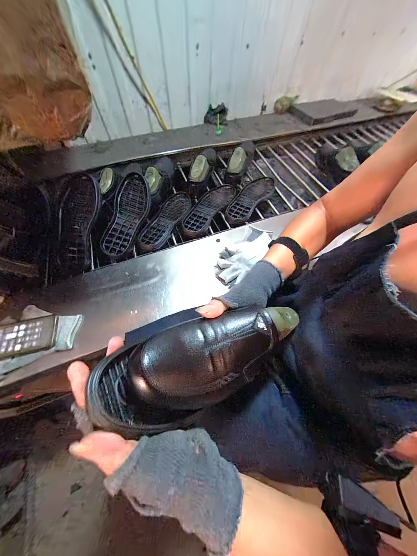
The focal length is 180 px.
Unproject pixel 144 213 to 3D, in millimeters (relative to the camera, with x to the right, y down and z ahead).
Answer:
(-214, -216, 609)

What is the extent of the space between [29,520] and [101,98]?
5.412 ft

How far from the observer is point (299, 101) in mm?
947

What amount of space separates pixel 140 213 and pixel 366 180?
573mm

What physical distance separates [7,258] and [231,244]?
1.890ft

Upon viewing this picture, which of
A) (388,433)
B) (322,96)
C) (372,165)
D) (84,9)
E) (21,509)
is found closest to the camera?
(388,433)

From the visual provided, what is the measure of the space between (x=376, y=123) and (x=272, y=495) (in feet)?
5.00

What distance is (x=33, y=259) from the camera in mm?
488

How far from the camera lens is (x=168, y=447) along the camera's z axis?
0.553 ft

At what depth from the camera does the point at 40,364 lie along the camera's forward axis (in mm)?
392

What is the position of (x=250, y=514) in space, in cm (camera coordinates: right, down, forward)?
(3.9, 21.9, 17.0)

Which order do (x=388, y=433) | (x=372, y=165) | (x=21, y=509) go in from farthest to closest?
(x=21, y=509)
(x=372, y=165)
(x=388, y=433)

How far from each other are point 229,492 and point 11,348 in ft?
1.64

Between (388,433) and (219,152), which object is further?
(219,152)

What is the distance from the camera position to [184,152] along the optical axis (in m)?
0.77

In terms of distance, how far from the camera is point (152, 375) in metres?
0.18

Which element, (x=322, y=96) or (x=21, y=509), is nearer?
(x=21, y=509)

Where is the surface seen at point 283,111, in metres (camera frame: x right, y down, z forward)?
(0.387, -0.864, 0.949)

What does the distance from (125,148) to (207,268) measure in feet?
2.68

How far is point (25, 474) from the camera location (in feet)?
2.38

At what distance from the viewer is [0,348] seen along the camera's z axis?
1.297 feet

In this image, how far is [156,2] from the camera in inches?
25.96
